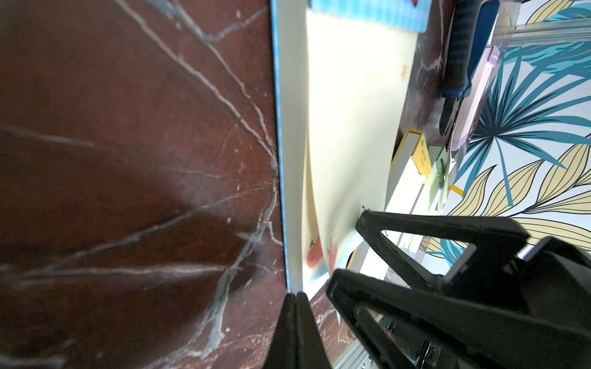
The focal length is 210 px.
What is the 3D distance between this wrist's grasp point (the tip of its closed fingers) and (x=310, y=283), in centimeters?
2.1

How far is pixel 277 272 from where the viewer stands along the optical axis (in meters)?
0.113

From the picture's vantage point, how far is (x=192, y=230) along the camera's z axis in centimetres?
7.0

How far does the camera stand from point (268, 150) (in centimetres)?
8.3

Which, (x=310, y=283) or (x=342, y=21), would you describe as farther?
(x=310, y=283)

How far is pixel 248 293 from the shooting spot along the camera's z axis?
0.101 metres

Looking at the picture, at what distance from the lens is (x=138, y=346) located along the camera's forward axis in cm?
6.9

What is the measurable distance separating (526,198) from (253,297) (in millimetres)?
804

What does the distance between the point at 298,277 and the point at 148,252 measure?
71mm

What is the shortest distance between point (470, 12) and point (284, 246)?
239 mm

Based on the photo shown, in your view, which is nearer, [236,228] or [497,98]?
[236,228]

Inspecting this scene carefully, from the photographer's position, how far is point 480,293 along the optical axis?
0.381ft

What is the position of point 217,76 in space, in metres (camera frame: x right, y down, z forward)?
(-0.023, -0.030, 0.061)

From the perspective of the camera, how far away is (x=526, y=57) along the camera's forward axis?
0.595 m

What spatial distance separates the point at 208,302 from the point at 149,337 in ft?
0.068

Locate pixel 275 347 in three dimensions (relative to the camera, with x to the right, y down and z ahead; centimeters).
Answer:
(-0.6, 4.8, 6.4)

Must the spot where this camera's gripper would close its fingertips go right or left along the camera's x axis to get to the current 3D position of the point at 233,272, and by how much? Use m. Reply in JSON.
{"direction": "left", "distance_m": 0.026}

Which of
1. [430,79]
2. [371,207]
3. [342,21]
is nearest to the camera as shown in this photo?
[342,21]

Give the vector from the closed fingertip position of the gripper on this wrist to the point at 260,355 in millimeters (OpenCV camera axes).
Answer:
(-21, 48, 31)

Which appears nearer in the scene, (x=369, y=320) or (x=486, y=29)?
(x=369, y=320)

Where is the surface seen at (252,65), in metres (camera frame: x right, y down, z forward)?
(-0.014, -0.036, 0.068)

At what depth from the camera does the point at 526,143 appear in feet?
1.896

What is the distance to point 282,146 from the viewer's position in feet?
0.274

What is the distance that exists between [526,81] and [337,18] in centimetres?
86.5

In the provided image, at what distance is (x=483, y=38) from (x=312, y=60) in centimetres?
30.0

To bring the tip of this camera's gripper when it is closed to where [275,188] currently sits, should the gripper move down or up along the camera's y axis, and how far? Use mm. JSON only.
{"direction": "up", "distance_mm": 49}

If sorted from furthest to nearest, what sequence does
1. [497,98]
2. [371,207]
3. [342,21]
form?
[497,98], [371,207], [342,21]
